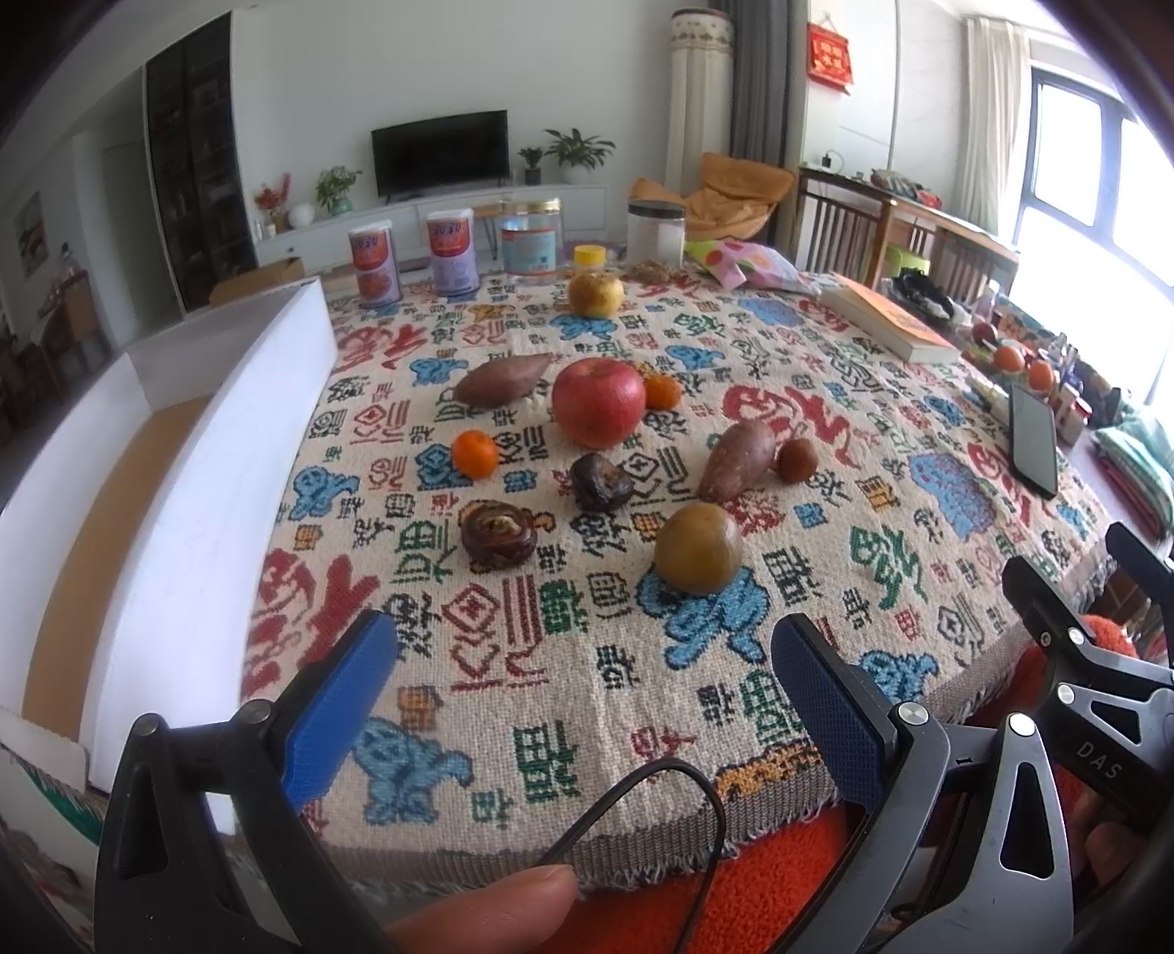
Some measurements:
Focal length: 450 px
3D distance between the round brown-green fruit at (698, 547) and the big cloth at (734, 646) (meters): 0.057
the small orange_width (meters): 0.031
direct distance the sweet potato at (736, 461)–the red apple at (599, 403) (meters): 0.095
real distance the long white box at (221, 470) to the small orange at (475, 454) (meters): 0.166
